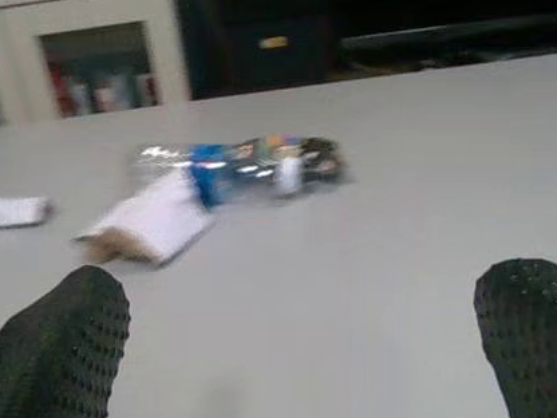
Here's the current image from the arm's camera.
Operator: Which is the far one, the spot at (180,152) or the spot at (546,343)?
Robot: the spot at (180,152)
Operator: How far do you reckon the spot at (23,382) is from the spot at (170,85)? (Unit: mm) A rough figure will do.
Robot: I'd say 1200 mm.
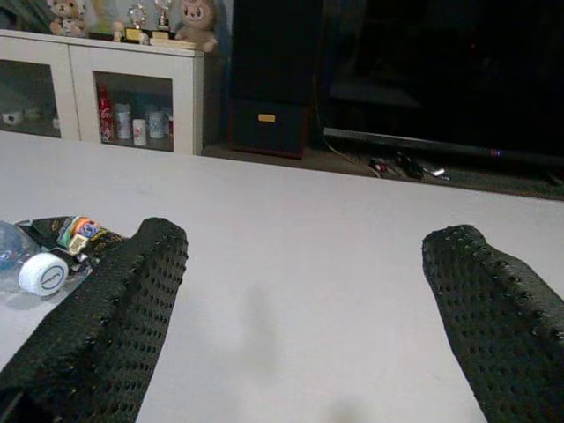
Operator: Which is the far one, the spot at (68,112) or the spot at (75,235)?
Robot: the spot at (68,112)
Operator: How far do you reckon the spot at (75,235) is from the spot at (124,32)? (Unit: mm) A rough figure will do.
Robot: I'd say 1117 mm.
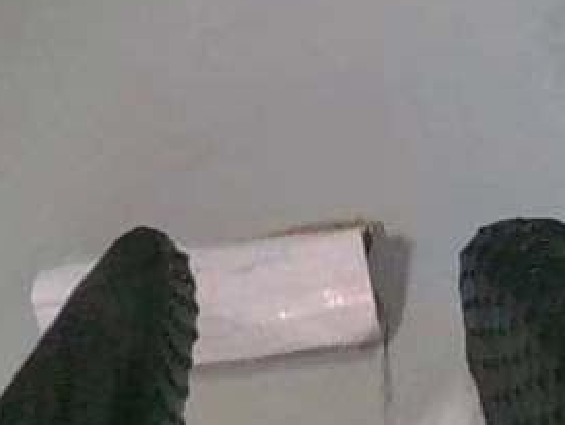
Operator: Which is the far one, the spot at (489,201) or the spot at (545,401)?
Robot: the spot at (489,201)
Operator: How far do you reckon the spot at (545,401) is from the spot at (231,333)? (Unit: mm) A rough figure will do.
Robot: I'd say 138 mm.
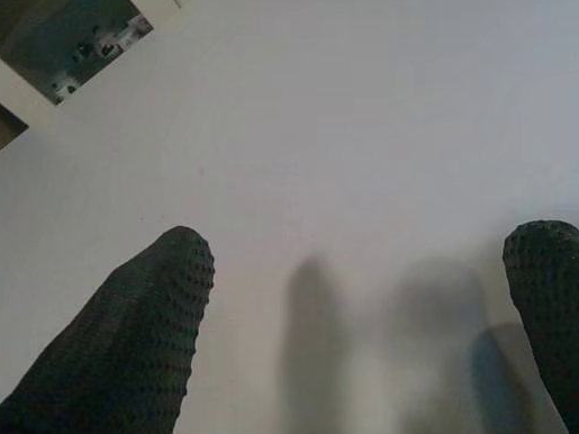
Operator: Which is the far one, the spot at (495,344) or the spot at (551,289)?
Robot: the spot at (495,344)
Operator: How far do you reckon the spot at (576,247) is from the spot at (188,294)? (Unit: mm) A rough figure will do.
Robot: I'd say 70 mm.
